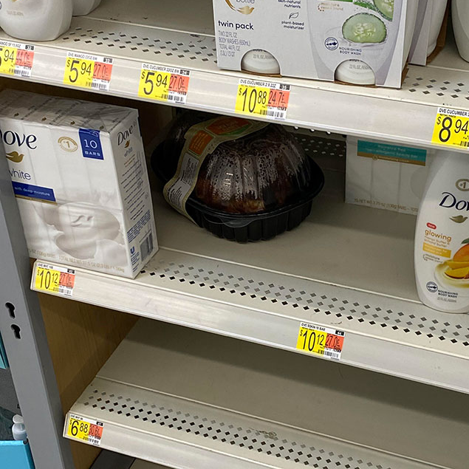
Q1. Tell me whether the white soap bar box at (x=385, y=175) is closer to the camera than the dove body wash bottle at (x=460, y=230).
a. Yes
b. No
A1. b

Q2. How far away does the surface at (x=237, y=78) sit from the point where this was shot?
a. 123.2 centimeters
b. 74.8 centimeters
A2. a

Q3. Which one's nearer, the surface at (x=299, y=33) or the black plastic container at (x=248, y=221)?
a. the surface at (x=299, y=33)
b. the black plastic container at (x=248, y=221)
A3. a

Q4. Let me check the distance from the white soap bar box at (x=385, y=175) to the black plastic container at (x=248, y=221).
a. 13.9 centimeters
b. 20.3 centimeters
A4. b

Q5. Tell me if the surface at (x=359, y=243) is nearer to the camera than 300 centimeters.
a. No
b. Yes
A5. b

